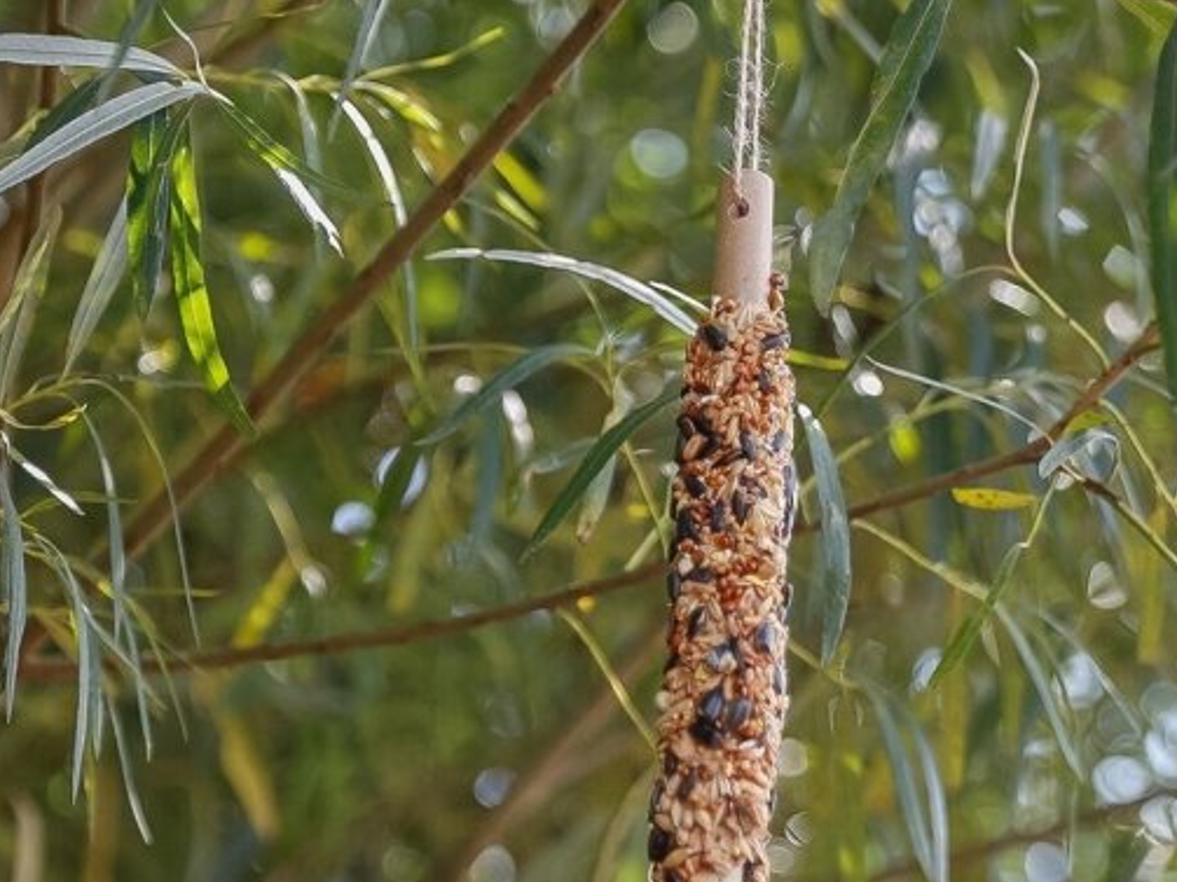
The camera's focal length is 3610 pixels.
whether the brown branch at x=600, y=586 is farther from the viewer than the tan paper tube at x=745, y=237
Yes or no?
yes
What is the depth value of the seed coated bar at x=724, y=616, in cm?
101.0 centimetres
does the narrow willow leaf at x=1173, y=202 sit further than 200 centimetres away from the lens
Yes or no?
no
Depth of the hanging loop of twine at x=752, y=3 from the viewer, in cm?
102.0 centimetres
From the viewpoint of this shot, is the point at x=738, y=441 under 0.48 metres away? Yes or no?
no
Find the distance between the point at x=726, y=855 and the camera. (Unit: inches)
39.1 inches
